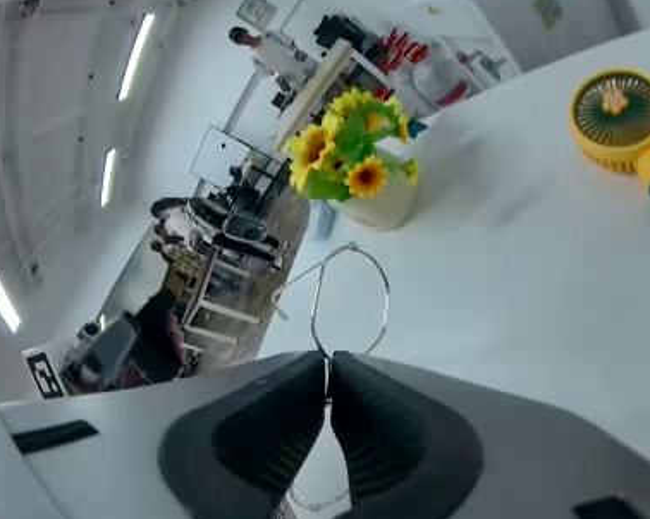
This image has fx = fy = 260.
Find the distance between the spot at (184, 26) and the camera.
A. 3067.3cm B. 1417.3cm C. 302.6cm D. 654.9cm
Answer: C
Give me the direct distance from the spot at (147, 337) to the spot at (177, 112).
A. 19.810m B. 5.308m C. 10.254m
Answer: B
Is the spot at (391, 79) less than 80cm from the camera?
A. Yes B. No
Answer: B
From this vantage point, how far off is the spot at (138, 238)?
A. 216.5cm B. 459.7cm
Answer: B
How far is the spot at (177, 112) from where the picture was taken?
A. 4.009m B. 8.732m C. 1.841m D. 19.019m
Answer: A
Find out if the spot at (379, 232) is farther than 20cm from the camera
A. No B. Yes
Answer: B
